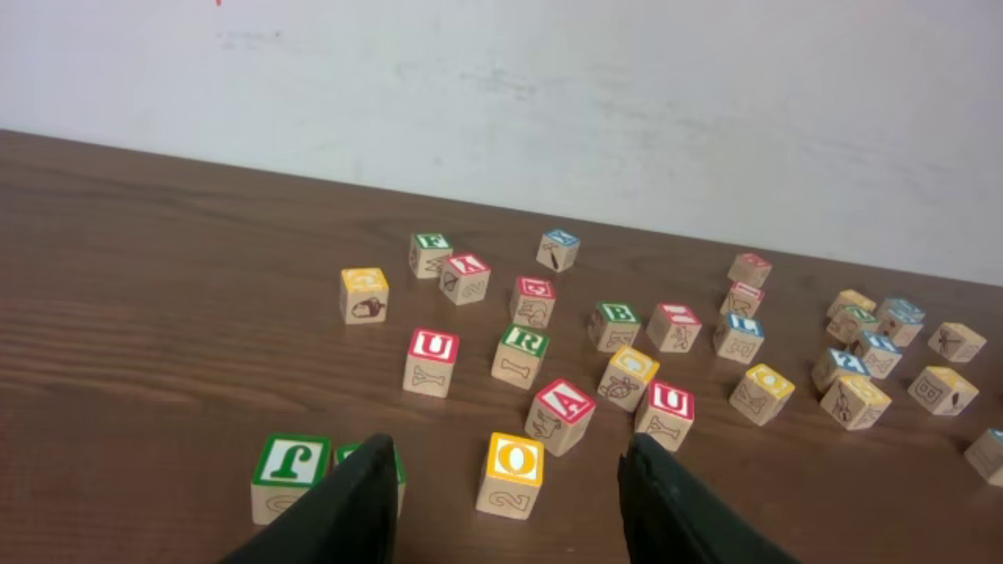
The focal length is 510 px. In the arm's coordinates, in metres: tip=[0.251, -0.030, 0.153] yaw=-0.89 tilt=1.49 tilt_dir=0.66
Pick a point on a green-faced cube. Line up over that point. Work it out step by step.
Green-faced cube: pixel (524, 343)
Going straight down, the gripper lands: below the image
Gap right in the image ≈ 0.046 m
Gap up in the image ≈ 0.217 m
Image right, in the arm's axes = (cos(yaw), sin(yaw)) = (cos(-0.89), sin(-0.89)) = (0.629, -0.777)
Image up, in the arm's axes = (-sin(yaw), cos(yaw)) = (0.777, 0.629)
Move = gap right × image right + gap up × image up = 0.046 × (0.629, -0.777) + 0.217 × (0.777, 0.629) = (0.198, 0.101) m
Goal = tip + move = (0.251, -0.030) + (0.198, 0.101) = (0.449, 0.071) m
Length of the move = √(0.198² + 0.101²) = 0.222 m
Lined up before the move (within 0.02 m)? 0.222 ≥ 0.02, so no
